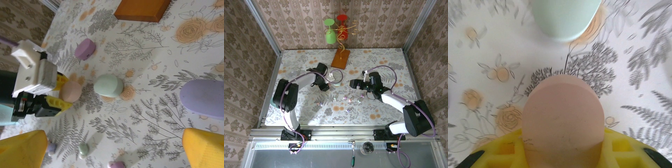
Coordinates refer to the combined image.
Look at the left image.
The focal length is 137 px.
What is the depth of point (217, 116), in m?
0.139
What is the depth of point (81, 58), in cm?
35.7
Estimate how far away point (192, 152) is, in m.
0.083
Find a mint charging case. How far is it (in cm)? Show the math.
Position in the image: (108, 86)
Edge pixels: (106, 96), (111, 73)
Apparent size = √((111 − 106)² + (96 − 73)²) = 24 px
Real size ≈ 4.2 cm
Depth = focal length × real size / apparent size = 137 × 4.2 / 24 = 24.0 cm
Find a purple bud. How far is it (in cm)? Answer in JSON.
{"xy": [52, 147], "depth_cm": 31.6}
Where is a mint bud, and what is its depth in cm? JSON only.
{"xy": [83, 150], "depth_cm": 24.8}
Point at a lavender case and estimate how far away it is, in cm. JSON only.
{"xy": [204, 100], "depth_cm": 14.8}
